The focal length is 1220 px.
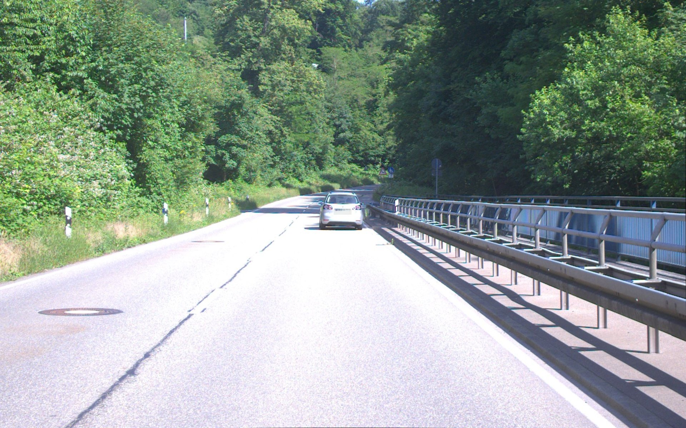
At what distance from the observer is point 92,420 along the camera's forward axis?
8173mm

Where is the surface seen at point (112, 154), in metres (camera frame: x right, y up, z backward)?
(-7.51, 1.80, -40.27)

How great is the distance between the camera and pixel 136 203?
38.3 metres

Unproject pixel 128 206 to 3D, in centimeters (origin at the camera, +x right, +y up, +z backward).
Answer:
(-659, 9, -3794)

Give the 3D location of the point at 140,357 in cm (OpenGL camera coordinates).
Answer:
(-187, -138, -1144)

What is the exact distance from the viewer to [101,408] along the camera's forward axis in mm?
8726

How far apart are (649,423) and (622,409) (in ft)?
2.10

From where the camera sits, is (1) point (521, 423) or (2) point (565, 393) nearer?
(1) point (521, 423)

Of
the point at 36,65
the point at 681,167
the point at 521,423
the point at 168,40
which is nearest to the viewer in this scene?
the point at 521,423

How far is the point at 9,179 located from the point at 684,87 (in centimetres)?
1971

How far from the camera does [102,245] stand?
94.7 feet

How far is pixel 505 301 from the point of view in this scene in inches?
646

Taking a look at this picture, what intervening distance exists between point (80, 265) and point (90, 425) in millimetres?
17367

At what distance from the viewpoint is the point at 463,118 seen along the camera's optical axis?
7410cm

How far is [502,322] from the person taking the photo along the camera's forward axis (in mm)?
14470

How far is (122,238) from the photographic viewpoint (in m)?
32.0

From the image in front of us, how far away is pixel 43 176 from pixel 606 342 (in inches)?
784

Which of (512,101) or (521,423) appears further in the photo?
(512,101)

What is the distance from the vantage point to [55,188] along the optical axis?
3044cm

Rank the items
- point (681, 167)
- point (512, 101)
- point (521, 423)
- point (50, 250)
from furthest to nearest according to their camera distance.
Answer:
point (512, 101) → point (681, 167) → point (50, 250) → point (521, 423)

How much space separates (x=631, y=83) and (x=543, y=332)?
2494 cm

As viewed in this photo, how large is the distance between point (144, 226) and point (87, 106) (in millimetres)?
4158
